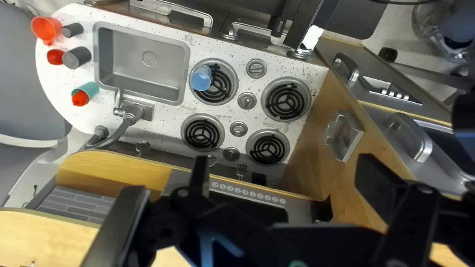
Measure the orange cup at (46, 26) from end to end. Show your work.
True size ≈ 6.5 cm
Opposite edges: (37, 37), (54, 18)
Size in pixels = √((54 − 37)² + (37 − 18)²) = 25 px
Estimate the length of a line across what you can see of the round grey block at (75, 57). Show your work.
True size ≈ 7.2 cm
Opposite edges: (63, 64), (89, 51)
Size in pixels = √((89 − 63)² + (64 − 51)²) = 29 px
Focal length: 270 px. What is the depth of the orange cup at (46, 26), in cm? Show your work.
Depth = focal length × true size ÷ size in pixels = 270 × 6.5 ÷ 25 = 70.2 cm
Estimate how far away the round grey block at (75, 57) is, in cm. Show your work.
Depth = focal length × true size ÷ size in pixels = 270 × 7.2 ÷ 29 = 67.0 cm
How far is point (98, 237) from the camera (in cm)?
8.8
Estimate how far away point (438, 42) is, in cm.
105.4
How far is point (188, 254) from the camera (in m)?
0.108
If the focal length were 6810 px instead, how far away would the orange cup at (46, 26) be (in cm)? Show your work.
Depth = focal length × true size ÷ size in pixels = 6810 × 6.5 ÷ 25 = 1770.6 cm
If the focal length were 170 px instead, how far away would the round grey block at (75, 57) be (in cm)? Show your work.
Depth = focal length × true size ÷ size in pixels = 170 × 7.2 ÷ 29 = 42.2 cm
